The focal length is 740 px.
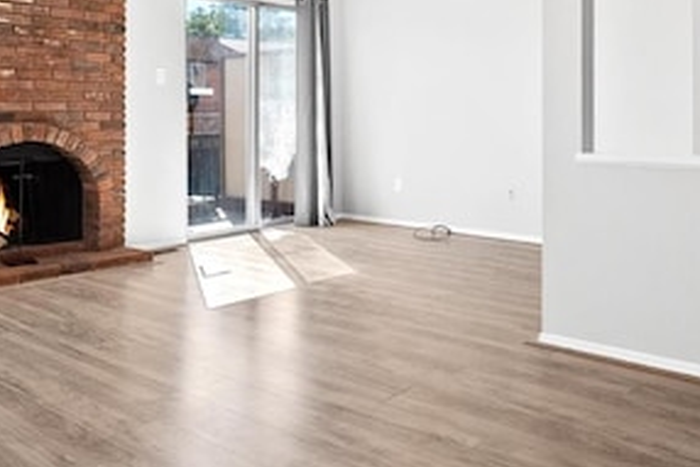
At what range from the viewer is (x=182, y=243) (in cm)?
663

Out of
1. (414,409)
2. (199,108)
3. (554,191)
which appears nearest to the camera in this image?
(414,409)

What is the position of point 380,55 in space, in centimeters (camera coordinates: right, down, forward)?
(32, -183, 746)

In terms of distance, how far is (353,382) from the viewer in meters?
3.23

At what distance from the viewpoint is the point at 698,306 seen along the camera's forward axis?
3082 millimetres

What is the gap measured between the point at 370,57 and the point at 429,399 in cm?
517

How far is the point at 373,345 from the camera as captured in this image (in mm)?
3701

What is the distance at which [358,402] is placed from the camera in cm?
302

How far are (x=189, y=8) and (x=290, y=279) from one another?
282 cm

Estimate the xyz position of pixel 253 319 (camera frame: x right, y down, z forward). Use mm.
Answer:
(-504, 443, 4270)

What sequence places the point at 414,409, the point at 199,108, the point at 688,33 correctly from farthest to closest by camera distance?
1. the point at 199,108
2. the point at 688,33
3. the point at 414,409

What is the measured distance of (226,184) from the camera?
7.22 meters

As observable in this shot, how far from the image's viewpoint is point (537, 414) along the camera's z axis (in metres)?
2.81

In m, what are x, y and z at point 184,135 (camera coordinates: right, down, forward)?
(-1.37, -0.86, 6.50)

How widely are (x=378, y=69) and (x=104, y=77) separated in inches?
108

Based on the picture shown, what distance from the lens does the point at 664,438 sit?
8.38 ft

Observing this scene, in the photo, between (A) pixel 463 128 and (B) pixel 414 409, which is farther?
(A) pixel 463 128

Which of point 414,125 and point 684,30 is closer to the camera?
point 684,30

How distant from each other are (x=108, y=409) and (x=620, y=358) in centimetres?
213

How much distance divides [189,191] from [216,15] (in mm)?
1611

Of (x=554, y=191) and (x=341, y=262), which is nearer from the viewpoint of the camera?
(x=554, y=191)

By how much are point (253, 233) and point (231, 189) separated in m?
0.47

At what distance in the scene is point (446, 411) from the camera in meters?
2.88
